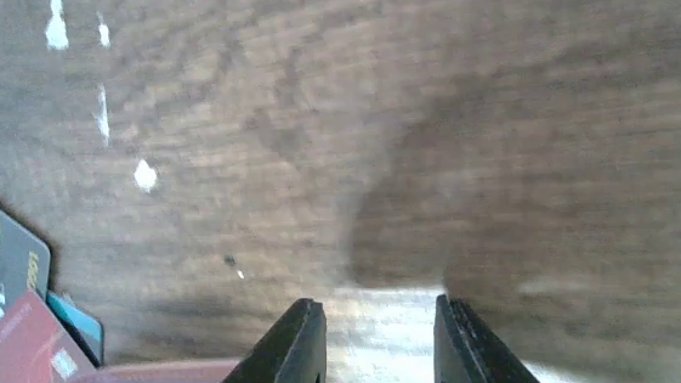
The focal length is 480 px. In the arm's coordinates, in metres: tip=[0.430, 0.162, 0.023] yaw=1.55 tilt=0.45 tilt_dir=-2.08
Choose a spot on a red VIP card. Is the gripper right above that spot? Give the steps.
Red VIP card: at (33, 356)
Spot straight below the gripper: (393, 309)
Error right in the picture: about -0.129 m
Error up in the picture: about -0.049 m
Picture right, in the arm's axes = (cos(yaw), sin(yaw)) = (cos(1.55), sin(1.55)) = (0.021, 1.000)
Picture up, in the arm's axes = (-sin(yaw), cos(yaw)) = (-1.000, 0.021)
Move = error right * picture right + error up * picture up = -0.129 * (0.021, 1.000) + (-0.049) * (-1.000, 0.021) = (0.046, -0.130) m
New position = tip + move = (0.430, 0.162) + (0.046, -0.130) = (0.476, 0.032) m
Distance to move = sqrt(0.046^2 + (-0.130)^2) = 0.138 m
Lined up (within 0.02 m)? 0.138 >= 0.02, so no
